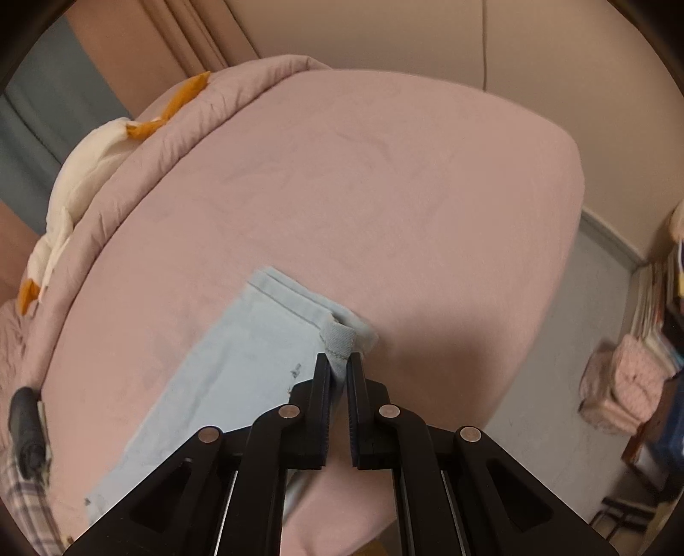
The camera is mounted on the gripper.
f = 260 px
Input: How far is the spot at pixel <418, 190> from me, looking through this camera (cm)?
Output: ~21.9 centimetres
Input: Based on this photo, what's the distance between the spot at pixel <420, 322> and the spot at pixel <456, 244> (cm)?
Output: ~6.8 centimetres
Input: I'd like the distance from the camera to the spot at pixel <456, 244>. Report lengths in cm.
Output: ~18.7 centimetres
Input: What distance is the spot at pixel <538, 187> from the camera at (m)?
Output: ~0.187 metres
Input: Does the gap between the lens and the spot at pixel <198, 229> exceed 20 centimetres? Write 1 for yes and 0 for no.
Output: 1
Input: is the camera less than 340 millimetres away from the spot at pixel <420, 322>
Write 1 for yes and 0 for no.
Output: 1
